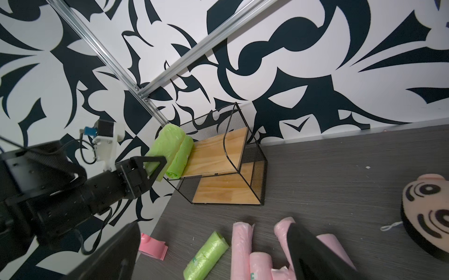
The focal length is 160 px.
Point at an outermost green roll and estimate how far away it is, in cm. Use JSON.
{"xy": [176, 167], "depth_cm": 49.1}
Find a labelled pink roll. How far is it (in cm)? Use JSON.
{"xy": [261, 264], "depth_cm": 33.6}
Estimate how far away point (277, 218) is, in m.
0.42
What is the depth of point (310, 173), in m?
0.45
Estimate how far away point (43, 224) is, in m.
0.20
